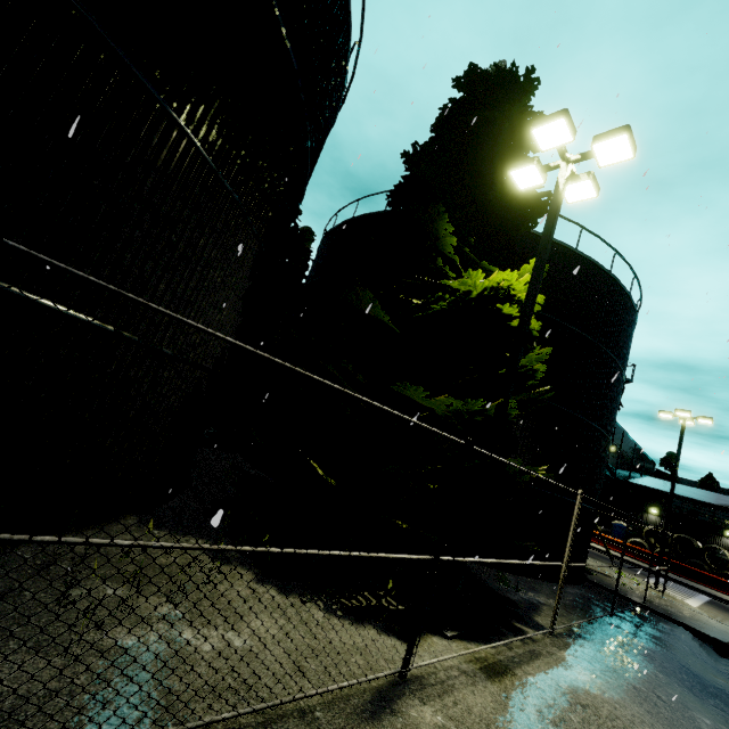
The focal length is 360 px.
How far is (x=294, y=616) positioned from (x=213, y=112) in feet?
25.3

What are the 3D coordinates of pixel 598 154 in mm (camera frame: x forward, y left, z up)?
(7699, -4944, 4439)

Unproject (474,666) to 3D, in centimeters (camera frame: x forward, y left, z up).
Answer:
(553, -167, -459)

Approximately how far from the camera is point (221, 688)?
3.53m

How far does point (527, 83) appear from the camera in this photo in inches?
464

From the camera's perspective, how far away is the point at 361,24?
10055mm

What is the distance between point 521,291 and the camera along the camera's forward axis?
877 centimetres

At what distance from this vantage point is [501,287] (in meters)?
7.98

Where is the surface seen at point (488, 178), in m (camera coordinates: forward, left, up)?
(10.50, -3.56, 5.36)

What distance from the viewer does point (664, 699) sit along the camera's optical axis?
688 centimetres

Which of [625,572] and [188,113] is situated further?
[625,572]

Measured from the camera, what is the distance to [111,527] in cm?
593

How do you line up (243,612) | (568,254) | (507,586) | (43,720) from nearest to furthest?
(43,720)
(243,612)
(507,586)
(568,254)

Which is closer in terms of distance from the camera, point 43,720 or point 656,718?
point 43,720

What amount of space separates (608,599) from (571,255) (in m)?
13.0

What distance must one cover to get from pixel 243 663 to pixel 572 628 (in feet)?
28.3

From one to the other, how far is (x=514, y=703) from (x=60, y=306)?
809 cm

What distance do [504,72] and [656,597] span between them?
2239cm

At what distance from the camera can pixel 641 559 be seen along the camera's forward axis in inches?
1320

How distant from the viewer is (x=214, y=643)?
162 inches

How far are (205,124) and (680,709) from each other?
13225 millimetres

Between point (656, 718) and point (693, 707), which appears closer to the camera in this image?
point (656, 718)

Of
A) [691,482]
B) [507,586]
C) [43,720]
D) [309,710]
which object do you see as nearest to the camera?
[43,720]
